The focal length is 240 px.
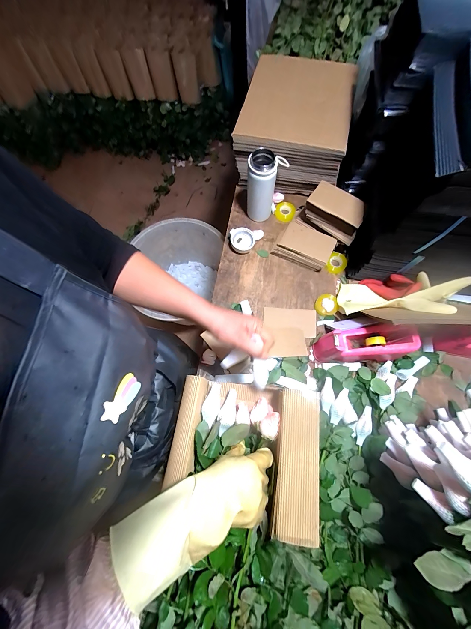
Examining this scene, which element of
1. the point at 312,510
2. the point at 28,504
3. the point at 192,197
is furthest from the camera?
the point at 192,197

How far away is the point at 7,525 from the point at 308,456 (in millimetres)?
331

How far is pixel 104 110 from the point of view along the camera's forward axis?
5.957ft

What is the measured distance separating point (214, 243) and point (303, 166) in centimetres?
76.3

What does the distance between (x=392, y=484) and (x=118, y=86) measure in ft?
8.20

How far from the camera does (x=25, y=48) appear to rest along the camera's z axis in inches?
64.38

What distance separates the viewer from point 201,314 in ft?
1.28

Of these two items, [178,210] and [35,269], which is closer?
[35,269]

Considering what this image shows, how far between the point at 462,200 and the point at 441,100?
161 millimetres

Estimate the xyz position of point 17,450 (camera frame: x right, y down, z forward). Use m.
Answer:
(-0.155, 0.098, 0.175)

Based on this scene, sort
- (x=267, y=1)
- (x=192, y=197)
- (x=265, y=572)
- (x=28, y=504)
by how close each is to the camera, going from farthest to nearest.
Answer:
(x=192, y=197), (x=267, y=1), (x=265, y=572), (x=28, y=504)

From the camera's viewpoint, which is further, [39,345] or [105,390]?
[105,390]

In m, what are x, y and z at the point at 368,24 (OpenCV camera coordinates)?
(0.507, -1.090, 0.924)

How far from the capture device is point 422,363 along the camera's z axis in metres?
0.55

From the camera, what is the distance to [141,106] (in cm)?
178.2

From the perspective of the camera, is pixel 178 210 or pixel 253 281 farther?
pixel 178 210

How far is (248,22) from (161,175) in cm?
102.0

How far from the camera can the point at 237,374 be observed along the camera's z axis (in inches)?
22.62

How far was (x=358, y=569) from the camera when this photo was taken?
0.41 metres

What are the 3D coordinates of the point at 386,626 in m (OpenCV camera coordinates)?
(0.259, 0.531, 0.363)

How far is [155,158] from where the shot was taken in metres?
1.96

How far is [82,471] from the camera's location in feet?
0.69

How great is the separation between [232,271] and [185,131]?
1642 mm
